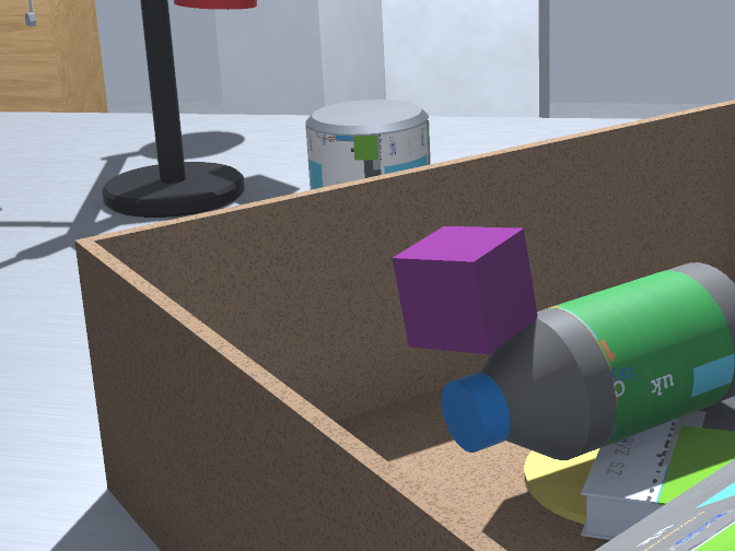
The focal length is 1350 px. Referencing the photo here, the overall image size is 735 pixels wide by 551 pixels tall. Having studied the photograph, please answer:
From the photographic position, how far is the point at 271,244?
0.616m

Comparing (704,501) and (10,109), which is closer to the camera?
(704,501)

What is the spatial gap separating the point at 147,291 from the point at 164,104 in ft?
1.730

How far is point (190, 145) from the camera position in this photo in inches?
47.18

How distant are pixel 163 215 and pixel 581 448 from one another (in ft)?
1.718

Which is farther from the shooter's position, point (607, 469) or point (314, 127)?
point (314, 127)

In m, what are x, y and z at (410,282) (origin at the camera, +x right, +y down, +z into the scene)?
(0.017, 0.003, 0.537)

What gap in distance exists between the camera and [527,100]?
6.361ft

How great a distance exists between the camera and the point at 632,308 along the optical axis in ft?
1.836

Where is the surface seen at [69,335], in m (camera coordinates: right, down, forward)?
(-0.176, 0.035, 0.792)

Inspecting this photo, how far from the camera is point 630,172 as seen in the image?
71.5cm

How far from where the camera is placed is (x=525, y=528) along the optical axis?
559 mm

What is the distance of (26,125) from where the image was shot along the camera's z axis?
130.9cm

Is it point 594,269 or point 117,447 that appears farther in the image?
point 594,269

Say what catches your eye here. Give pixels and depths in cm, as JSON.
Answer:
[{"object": "cube", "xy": [465, 289], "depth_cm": 52.1}, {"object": "bottle", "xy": [610, 365], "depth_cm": 54.1}]

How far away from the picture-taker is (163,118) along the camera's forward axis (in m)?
1.018

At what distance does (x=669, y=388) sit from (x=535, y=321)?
0.062m

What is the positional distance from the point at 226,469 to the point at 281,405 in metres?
0.066
